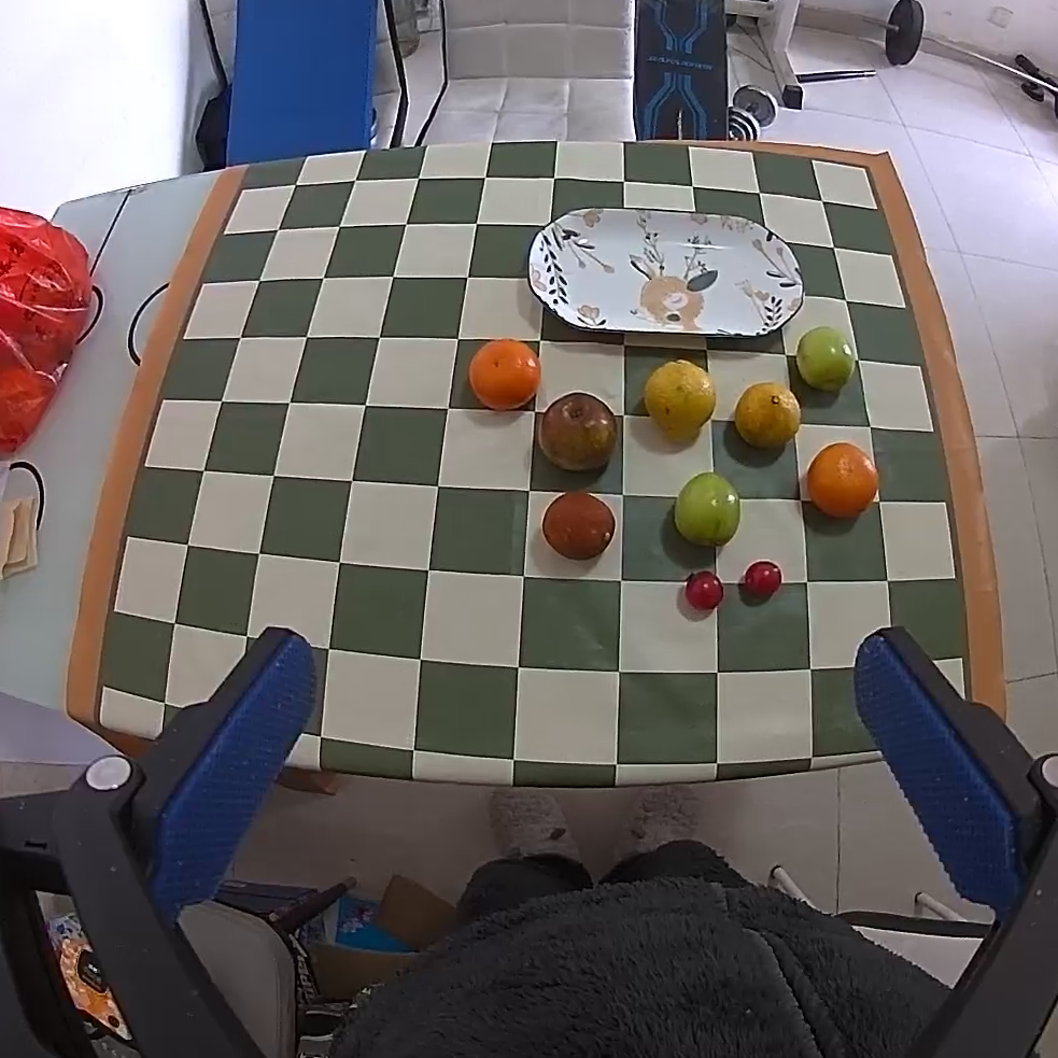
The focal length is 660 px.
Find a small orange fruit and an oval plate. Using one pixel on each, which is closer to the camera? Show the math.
Small orange fruit: pixel (502, 371), depth ~ 55.2 cm
Oval plate: pixel (609, 269), depth ~ 64.4 cm
Compare the depths: 55.2 < 64.4
Closer to the camera: small orange fruit
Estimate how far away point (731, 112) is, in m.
1.648
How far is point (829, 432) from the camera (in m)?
0.584
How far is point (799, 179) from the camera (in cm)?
72.2
